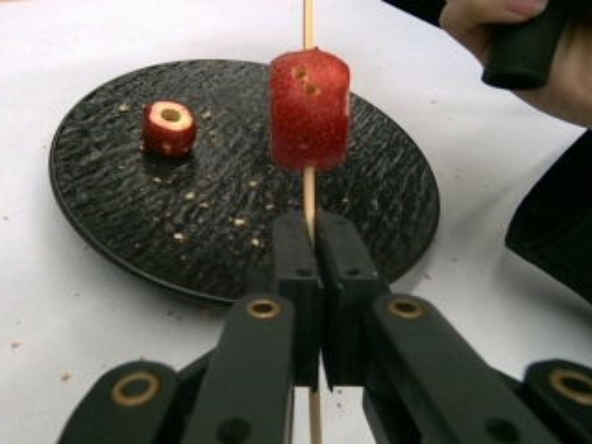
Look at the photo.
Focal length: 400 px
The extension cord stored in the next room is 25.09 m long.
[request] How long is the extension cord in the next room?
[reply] The extension cord is 25.09 m long.
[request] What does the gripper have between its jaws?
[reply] A thin wooden skewer
[request] Which of these is closer to the viewer: the red fruit chunk seen at x=309, y=110 or the black round plate seen at x=152, y=222?
[reply] The red fruit chunk.
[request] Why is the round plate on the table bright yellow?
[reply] The plate isn't yellow; it's black.
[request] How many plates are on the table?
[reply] One
